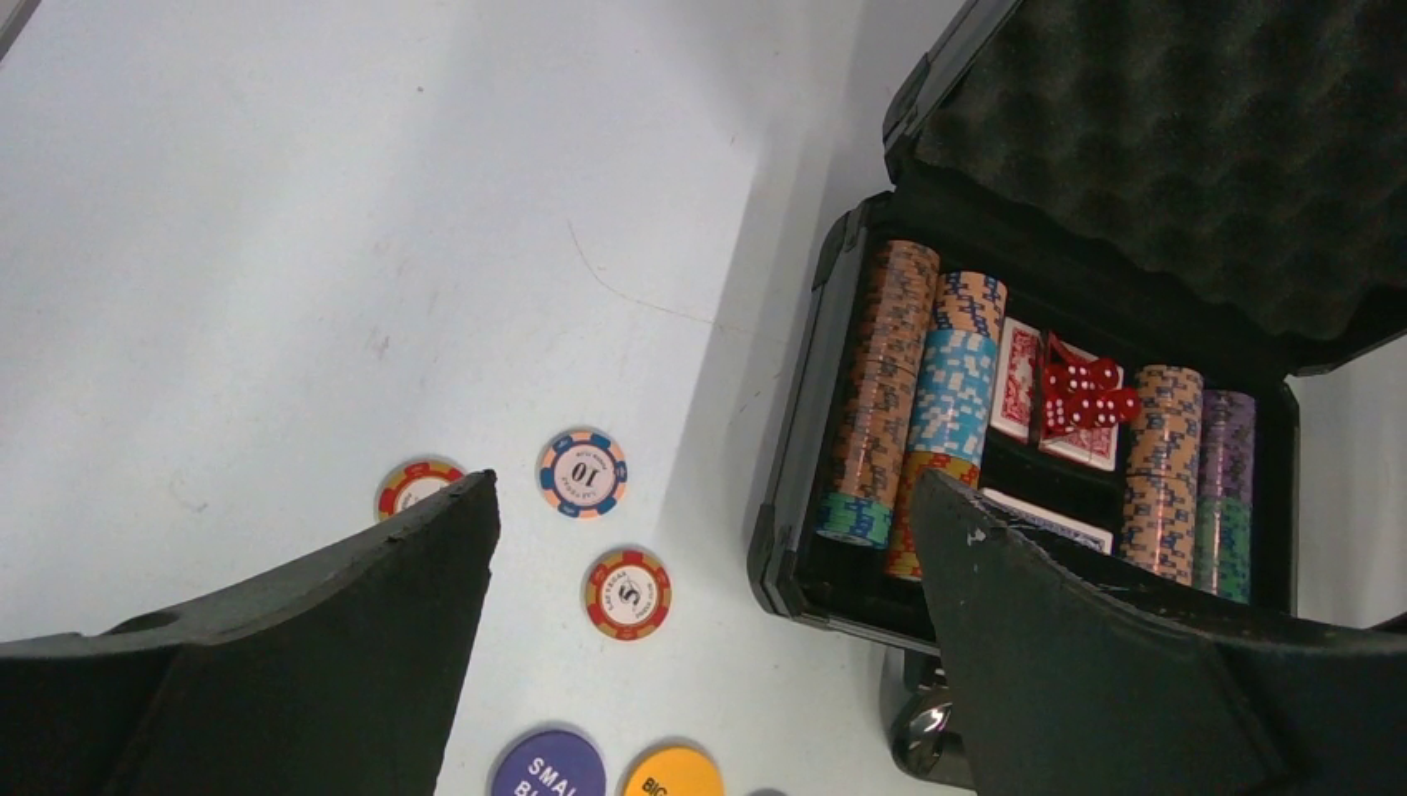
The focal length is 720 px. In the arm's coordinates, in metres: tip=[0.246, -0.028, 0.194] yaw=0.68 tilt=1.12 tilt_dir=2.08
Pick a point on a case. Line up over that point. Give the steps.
Case: at (1145, 150)
Where the gripper would land: (570, 527)
Offset right in the picture ≈ 0.253 m
Offset up in the picture ≈ 0.177 m
Picture right, in the arm's axes = (cos(yaw), sin(yaw)) = (cos(0.68), sin(0.68)) = (0.778, 0.629)
Picture up, in the arm's axes = (-sin(yaw), cos(yaw)) = (-0.629, 0.778)
Move = offset right * picture right + offset up * picture up = 0.253 * (0.778, 0.629) + 0.177 * (-0.629, 0.778) = (0.086, 0.297) m
Target = tip + move = (0.246, -0.028) + (0.086, 0.297) = (0.332, 0.269) m
Distance to move = sqrt(0.086^2 + 0.297^2) = 0.309 m
Already lined up (within 0.02 m)? 0.309 >= 0.02, so no
